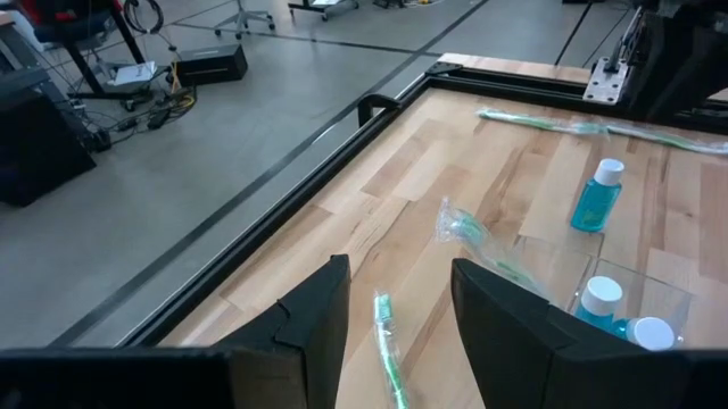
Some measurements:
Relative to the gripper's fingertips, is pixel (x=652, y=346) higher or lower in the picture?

lower

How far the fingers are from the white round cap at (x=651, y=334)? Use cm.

23.7cm

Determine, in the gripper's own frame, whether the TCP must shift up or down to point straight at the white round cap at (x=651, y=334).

down

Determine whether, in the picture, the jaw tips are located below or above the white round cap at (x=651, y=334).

above

